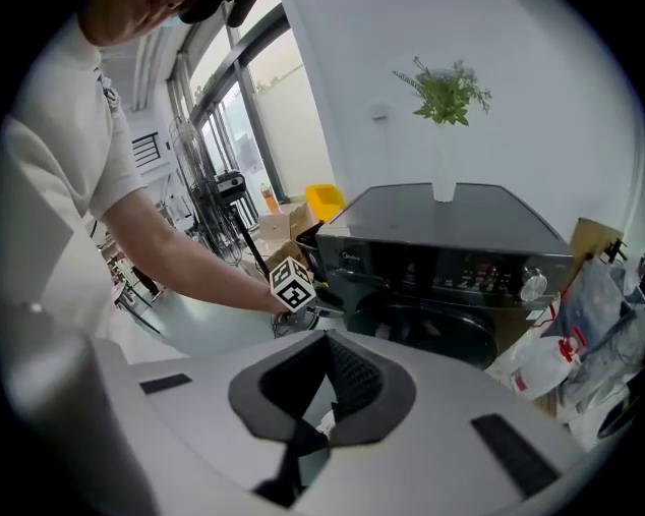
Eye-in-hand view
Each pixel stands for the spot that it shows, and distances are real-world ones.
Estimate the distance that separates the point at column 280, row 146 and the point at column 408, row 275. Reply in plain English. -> distance from the point at column 280, row 146 to the point at column 408, row 275 is roughly 1.716 m
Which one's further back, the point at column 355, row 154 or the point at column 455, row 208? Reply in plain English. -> Looking at the point at column 355, row 154 and the point at column 455, row 208, the one further back is the point at column 355, row 154.
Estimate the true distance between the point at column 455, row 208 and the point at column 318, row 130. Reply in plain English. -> The actual distance between the point at column 455, row 208 and the point at column 318, row 130 is close to 1.230 m.
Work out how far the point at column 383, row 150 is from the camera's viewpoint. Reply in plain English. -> The camera sees the point at column 383, row 150 at a depth of 0.721 m.
